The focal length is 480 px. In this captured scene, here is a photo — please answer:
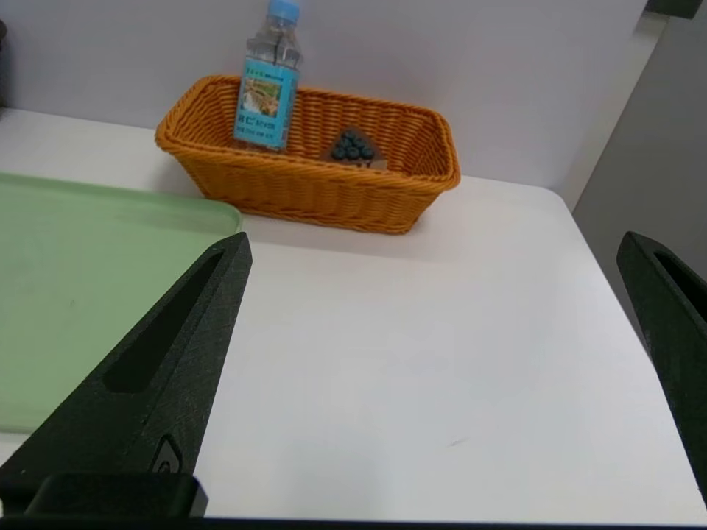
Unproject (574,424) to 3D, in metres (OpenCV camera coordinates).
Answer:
(0.174, 0.126, 0.361)

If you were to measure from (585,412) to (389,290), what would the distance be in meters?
0.20

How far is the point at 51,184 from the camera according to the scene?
50.1 centimetres

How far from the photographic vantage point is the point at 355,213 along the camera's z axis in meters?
0.50

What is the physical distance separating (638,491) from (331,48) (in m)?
0.54

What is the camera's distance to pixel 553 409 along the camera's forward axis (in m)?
0.37

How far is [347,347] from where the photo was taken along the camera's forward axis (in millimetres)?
395

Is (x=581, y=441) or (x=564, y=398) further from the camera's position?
(x=564, y=398)

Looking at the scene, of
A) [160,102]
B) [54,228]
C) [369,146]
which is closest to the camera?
[54,228]

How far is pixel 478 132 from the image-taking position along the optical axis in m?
0.62

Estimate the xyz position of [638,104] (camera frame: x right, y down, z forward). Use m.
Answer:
(0.402, -0.227, 0.640)

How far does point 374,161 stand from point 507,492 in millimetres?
357

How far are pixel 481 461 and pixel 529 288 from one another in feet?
0.70

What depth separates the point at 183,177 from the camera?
1.820 ft

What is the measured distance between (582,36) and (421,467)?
1.696 ft

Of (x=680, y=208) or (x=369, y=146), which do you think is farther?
(x=680, y=208)

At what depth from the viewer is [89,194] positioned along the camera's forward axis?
503 millimetres

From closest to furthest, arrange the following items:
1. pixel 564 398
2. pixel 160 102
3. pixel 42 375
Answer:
pixel 42 375 < pixel 564 398 < pixel 160 102

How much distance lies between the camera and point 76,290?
1.329 ft

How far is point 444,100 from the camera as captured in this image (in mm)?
600

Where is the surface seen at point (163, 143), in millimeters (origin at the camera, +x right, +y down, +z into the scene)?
(-168, -108, 440)

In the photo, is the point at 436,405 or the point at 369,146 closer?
the point at 436,405

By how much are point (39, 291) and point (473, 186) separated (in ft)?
1.61
